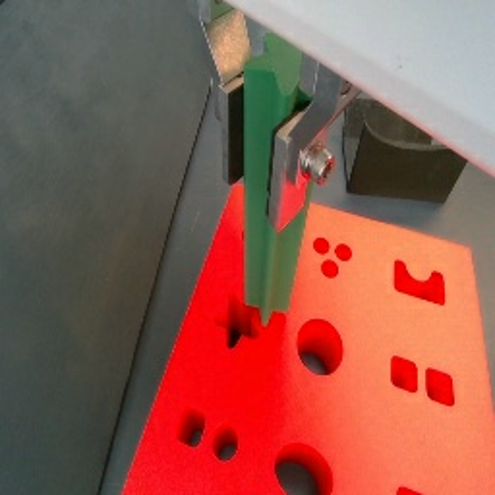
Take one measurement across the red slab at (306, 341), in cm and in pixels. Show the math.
Real size ~ 23.6 cm
Edge pixels: (178, 341), (482, 341)
Size in the image = 482 - 178 = 304 px
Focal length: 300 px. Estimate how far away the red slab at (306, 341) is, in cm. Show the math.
Distance = focal length * real size / size in the image = 300 * 23.6 / 304 = 23.3 cm
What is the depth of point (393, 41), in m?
0.069
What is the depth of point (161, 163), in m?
0.362
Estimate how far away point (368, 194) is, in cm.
37.5
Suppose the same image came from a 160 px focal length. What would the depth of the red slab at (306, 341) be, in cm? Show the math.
Distance = focal length * real size / size in the image = 160 * 23.6 / 304 = 12.4 cm
